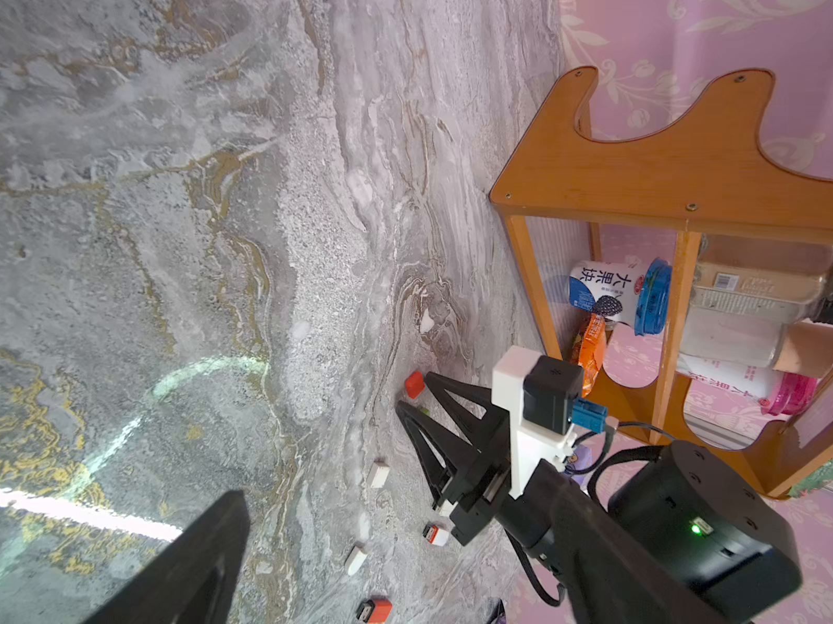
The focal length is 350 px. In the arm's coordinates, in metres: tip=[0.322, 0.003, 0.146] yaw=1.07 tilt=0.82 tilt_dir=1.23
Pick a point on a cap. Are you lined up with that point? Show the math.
Cap: at (413, 384)
Spot straight below the gripper: (213, 347)
Gap right in the image ≈ 0.152 m
Gap up in the image ≈ -0.089 m
Image right, in the arm's axes = (cos(yaw), sin(yaw)) = (cos(1.07), sin(1.07)) = (0.480, 0.877)
Image up, in the arm's axes = (-sin(yaw), cos(yaw)) = (-0.877, 0.480)
Move = gap right · image right + gap up · image up = 0.152 · (0.480, 0.877) + (-0.089) · (-0.877, 0.480) = (0.151, 0.091) m
Target = tip + move = (0.322, 0.003) + (0.151, 0.091) = (0.473, 0.094) m
Distance to move = √(0.151² + 0.091²) = 0.176 m
Lined up (within 0.02 m)? 0.176 ≥ 0.02, so no
